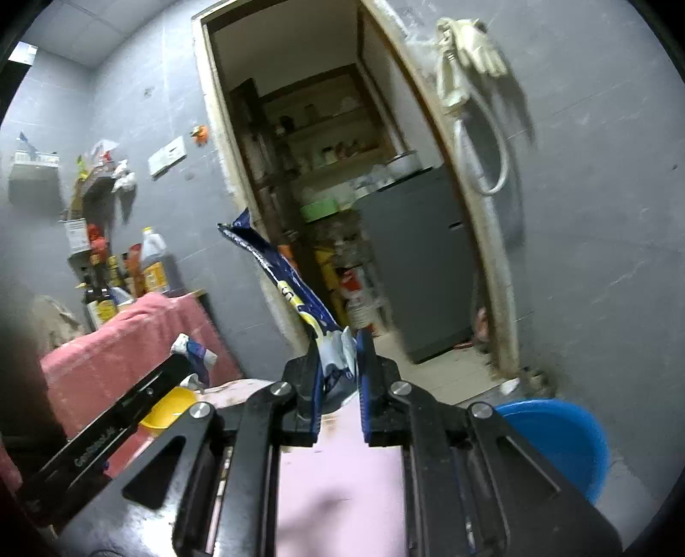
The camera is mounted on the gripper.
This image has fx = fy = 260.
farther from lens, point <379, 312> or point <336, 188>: Point <336, 188>.
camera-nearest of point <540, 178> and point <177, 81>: Point <540, 178>.
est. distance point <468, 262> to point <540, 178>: 64.5cm.
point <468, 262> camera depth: 113.0cm.
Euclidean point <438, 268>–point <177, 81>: 140.6cm.
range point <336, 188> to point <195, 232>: 145.7cm.
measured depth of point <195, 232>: 79.2cm.
